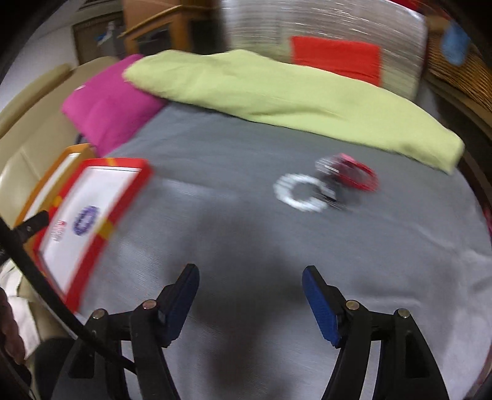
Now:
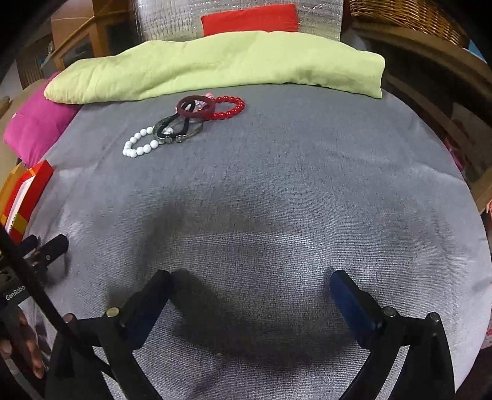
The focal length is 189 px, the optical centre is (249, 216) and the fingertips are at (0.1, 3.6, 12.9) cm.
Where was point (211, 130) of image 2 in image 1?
[362, 203]
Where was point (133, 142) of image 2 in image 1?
[291, 189]
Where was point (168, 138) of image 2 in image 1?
[330, 200]
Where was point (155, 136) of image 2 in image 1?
[318, 194]
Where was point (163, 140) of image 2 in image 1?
[325, 200]
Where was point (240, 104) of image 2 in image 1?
[376, 178]
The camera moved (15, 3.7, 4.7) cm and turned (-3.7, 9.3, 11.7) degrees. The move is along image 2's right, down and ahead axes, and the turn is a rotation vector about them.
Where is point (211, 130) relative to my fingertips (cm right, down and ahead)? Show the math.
Match in image 1: (362, 203)
Lens distortion: too large to triangulate
Estimated depth: about 19.7 cm
Right of the camera: about -4.2 cm
Down from the camera: about -9.8 cm
Offset = (right, down, depth) - fingertips = (-4.2, -9.8, 19.7) - (0.1, 3.6, 12.9) = (-4.3, -13.4, 6.8) cm
If I closed now, would that point be between the fingertips? no
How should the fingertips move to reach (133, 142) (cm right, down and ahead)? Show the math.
Match in image 1: (291, 189)
Lens distortion: too large to triangulate
Estimated depth: about 19.9 cm
Right of the camera: about -15.0 cm
Down from the camera: about -9.6 cm
Offset = (right, down, depth) - fingertips = (-15.0, -9.6, 19.9) - (0.1, 3.6, 12.9) = (-15.1, -13.2, 7.0) cm
If I closed now, would that point be between the fingertips? no
